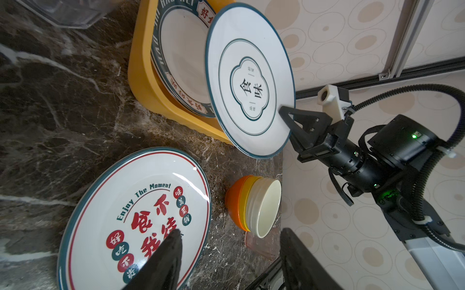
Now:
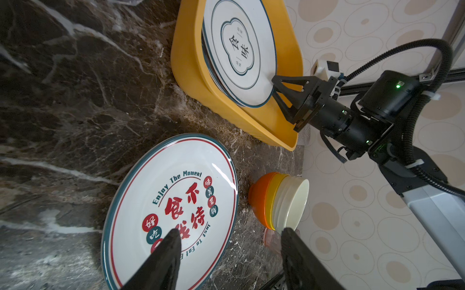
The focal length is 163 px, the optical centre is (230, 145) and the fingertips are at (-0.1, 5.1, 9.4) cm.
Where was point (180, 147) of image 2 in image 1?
[144, 161]
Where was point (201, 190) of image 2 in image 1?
[171, 200]
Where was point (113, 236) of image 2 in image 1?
[71, 258]
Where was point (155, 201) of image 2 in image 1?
[120, 217]
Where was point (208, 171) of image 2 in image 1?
[178, 182]
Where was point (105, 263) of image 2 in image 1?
[62, 286]
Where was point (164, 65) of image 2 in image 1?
[122, 83]
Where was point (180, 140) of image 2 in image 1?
[144, 154]
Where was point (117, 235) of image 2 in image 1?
[75, 256]
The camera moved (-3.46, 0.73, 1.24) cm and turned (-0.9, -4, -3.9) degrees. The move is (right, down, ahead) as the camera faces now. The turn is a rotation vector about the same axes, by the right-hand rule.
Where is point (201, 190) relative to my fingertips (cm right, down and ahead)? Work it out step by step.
Match in image 1: (171, 200)
Lens distortion: small
With the camera's turn undone = (171, 200) rotated by (0.9, 4, 3.9) degrees = (180, 192)
Disparity in x = 180 - 201 = -21 px
Pixels from centre = 180 - 230 = -50 px
Depth = (focal length * move right - pixels from centre * move ahead) / disparity = (163 * (-3.46) - (-50) * 1.24) / (-21) = (-563.98 - (-62)) / (-21) = -501.98 / (-21) = 23.9 cm
Right of the camera ≈ -4.2 cm
Down from the camera ≈ 6.2 cm
Offset = (right, down, depth) - fingertips = (-4.2, 6.2, 23.9) - (-0.1, 5.1, 9.4) = (-4.1, 1.1, 14.5) cm
Between the fingers? no
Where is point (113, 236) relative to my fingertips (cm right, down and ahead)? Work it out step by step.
Match in image 1: (71, 258)
Lens distortion: small
With the camera's turn undone = (71, 258) rotated by (0.9, 4, 3.9) degrees = (87, 238)
Disparity in x = 87 - 113 = -26 px
Pixels from centre = 87 - 230 = -143 px
Depth = (focal length * move right - pixels from centre * move ahead) / disparity = (163 * (-3.46) - (-143) * 1.24) / (-26) = (-563.98 - (-177.32)) / (-26) = -386.66 / (-26) = 14.9 cm
Right of the camera ≈ -10.7 cm
Down from the camera ≈ 7.9 cm
Offset = (right, down, depth) - fingertips = (-10.7, 7.9, 14.9) - (-0.1, 5.1, 9.4) = (-10.6, 2.8, 5.5) cm
Between the fingers? no
